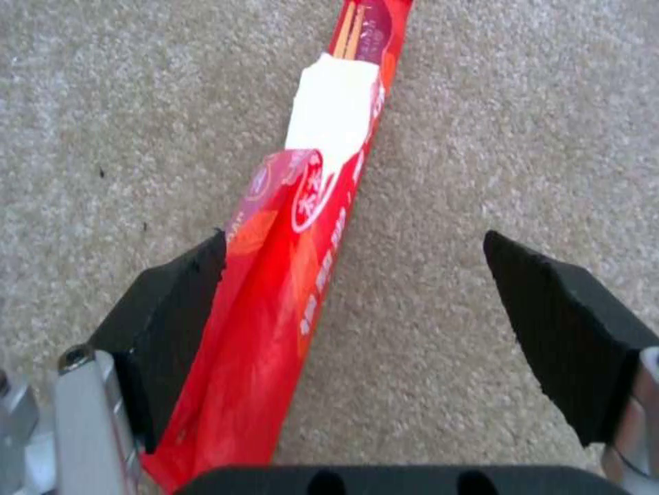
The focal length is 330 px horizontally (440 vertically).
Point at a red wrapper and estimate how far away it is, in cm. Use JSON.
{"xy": [285, 232], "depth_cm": 13.1}
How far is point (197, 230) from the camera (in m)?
0.174
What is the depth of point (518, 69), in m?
0.189
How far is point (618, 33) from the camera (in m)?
0.194
